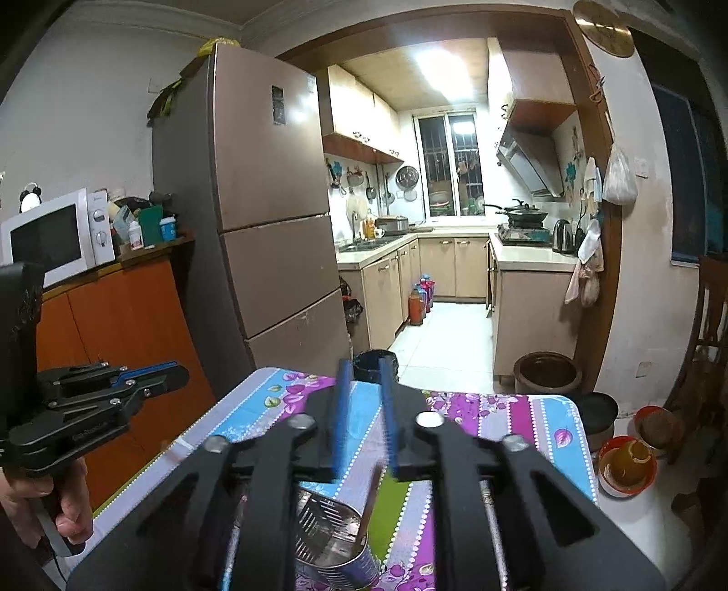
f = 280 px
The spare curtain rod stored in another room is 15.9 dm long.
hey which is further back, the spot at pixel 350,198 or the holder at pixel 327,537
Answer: the spot at pixel 350,198
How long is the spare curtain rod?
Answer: 15.9 dm
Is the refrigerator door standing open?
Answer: No, the refrigerator's doors are all closed.
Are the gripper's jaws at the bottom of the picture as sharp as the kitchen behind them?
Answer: No, the gripper's jaws look blurry while the kitchen behind them is clearer.
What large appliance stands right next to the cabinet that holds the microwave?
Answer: The refrigerator
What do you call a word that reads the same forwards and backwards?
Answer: A word that reads the same in both directions is called a palindrome.
